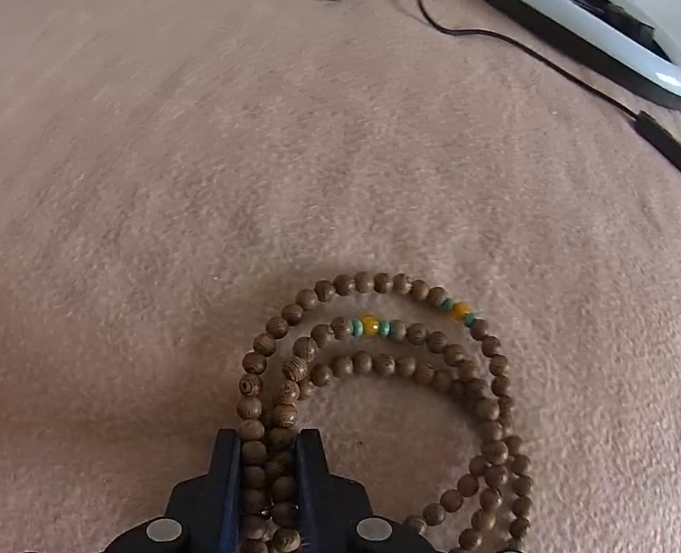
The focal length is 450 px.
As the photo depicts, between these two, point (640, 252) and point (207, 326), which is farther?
point (640, 252)

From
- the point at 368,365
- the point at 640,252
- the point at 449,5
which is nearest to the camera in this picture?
the point at 368,365

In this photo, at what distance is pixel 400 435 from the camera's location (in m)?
0.123

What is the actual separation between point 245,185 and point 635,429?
169 millimetres

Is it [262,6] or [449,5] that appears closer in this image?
[262,6]

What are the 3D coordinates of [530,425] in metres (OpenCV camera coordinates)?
(0.062, 0.045, 0.130)

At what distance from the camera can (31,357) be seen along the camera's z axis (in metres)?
0.116

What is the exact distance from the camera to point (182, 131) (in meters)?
0.169

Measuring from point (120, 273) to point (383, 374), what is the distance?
8.9 cm

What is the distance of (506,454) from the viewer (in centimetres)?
11.9

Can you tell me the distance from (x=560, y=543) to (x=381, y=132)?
0.544 feet

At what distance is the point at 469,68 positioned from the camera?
22.0 cm

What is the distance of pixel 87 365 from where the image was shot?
4.67 inches

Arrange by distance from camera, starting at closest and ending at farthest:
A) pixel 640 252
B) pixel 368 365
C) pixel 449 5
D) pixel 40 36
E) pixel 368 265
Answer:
pixel 368 365 → pixel 368 265 → pixel 640 252 → pixel 40 36 → pixel 449 5

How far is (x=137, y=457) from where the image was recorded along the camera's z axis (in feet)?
0.357

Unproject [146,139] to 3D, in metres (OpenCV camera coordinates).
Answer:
(-0.076, -0.057, 0.165)

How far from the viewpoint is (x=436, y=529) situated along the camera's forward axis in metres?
0.110

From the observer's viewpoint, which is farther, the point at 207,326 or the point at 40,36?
the point at 40,36

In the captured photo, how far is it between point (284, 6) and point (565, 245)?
196 millimetres

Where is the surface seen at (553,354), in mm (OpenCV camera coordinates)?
(75, 25, 144)

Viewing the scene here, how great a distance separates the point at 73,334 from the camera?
12.2 cm

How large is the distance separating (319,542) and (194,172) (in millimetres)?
134

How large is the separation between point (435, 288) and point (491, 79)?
0.143 m
